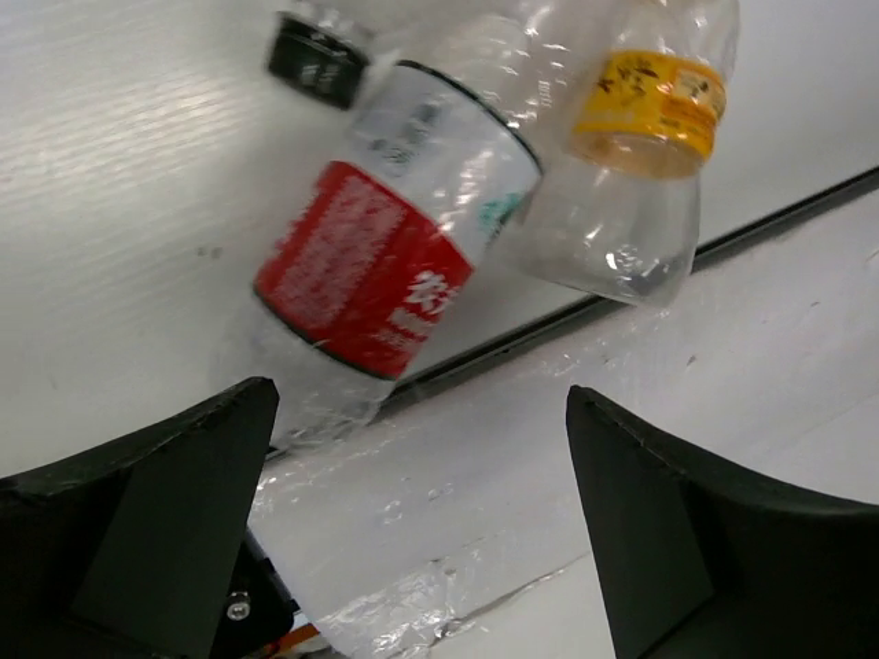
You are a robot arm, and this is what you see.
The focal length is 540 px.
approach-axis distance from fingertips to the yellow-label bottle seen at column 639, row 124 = 3.7 inches
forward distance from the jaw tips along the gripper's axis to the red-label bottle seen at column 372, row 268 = 1.4 inches
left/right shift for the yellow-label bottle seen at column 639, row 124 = 2.9 inches to the right
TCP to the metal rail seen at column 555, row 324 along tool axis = 3.4 inches
